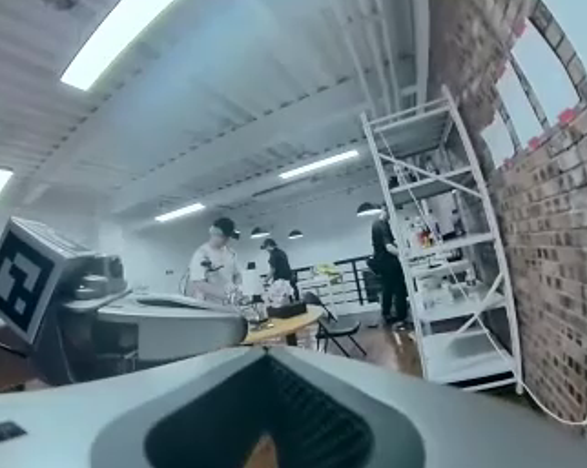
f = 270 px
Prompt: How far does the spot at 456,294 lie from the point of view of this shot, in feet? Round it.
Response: about 6 feet

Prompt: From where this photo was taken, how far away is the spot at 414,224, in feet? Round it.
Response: about 6 feet

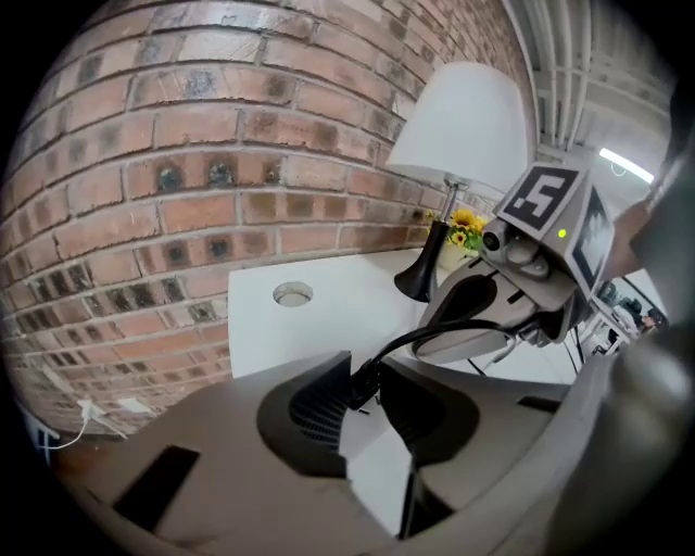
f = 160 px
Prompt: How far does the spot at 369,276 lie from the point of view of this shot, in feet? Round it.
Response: about 1 foot

